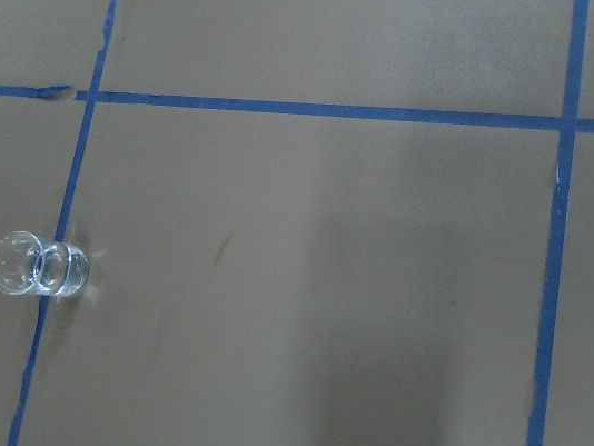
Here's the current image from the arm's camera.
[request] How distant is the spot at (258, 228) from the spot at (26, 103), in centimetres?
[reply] About 27.2 centimetres
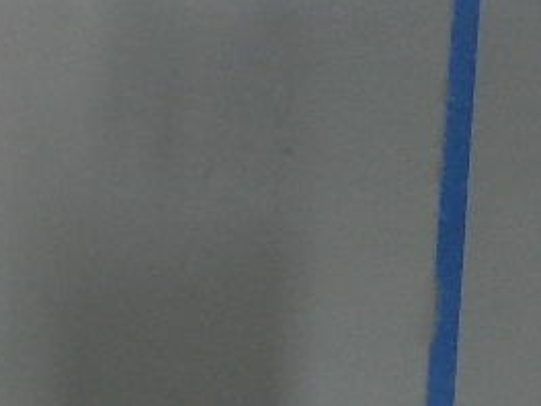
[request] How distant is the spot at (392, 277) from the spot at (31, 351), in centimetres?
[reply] About 14.4 centimetres
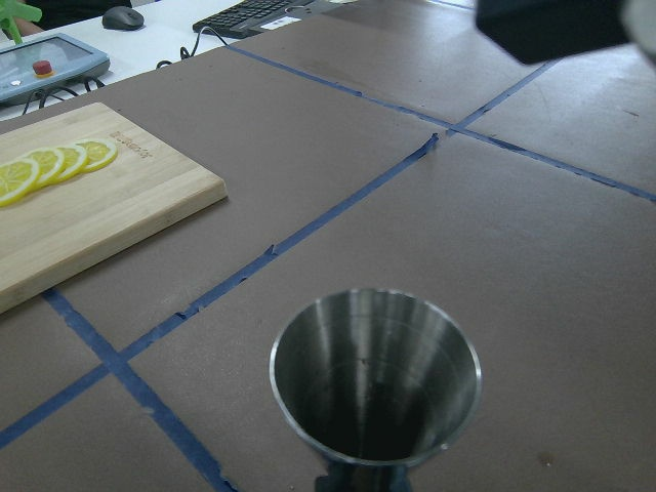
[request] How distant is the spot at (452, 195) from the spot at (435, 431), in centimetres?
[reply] About 28.9 centimetres
